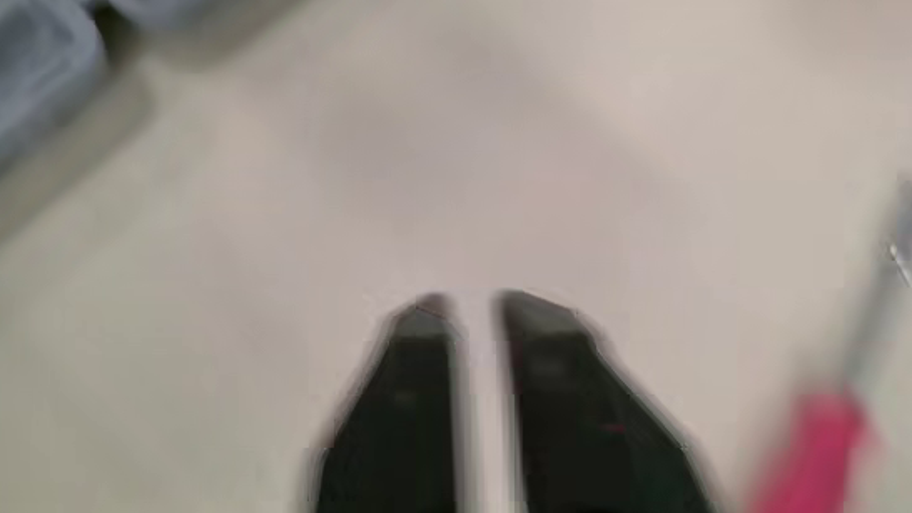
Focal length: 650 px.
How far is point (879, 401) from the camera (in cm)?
19.5
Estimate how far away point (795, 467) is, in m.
0.187
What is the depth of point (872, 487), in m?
0.187
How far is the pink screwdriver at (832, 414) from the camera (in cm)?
19.2
